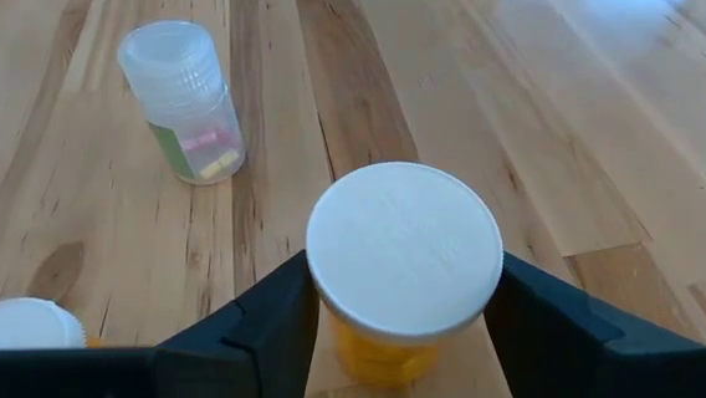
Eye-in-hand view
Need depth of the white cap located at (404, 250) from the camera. 89 mm
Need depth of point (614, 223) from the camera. 175 mm
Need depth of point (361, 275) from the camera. 85 mm
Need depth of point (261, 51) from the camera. 242 mm
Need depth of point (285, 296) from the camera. 77 mm
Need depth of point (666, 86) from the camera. 231 mm
